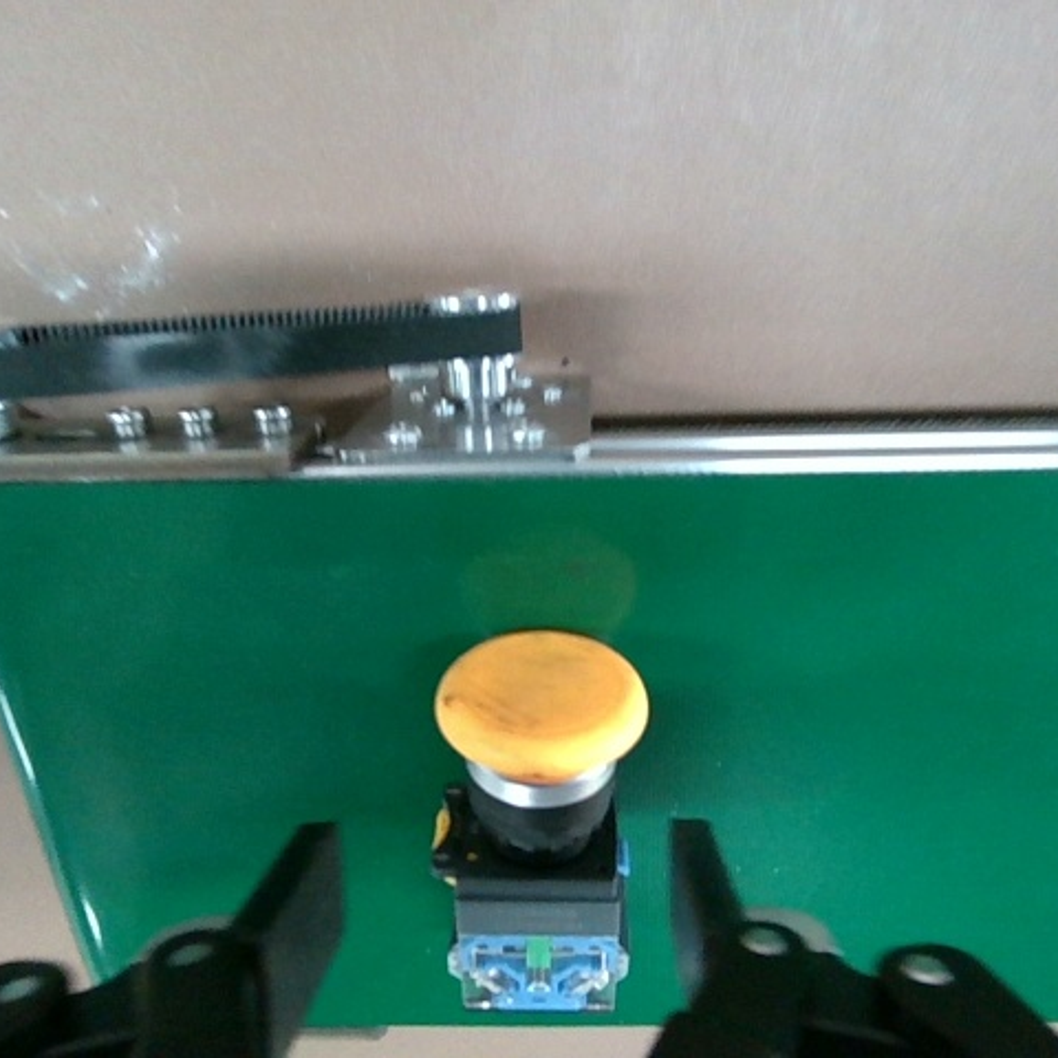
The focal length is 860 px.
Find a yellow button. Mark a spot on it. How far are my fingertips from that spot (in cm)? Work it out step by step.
Where the fingertips would meet: at (506, 861), depth ≈ 16.4 cm
Yellow button: at (541, 706), depth ≈ 15.7 cm
Forward = object depth - fingertip depth = 15.7 - 16.4 = -0.7 cm
Right of the fingertips ≈ 0.7 cm
Down from the fingertips ≈ -3.1 cm
Distance = √(forward² + right² + down²) = √((-0.7)² + 0.7² + (-3.1)²) = 3.3 cm
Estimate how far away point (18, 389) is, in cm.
15.9
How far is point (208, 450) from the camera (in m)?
0.16
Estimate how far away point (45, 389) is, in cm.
16.0
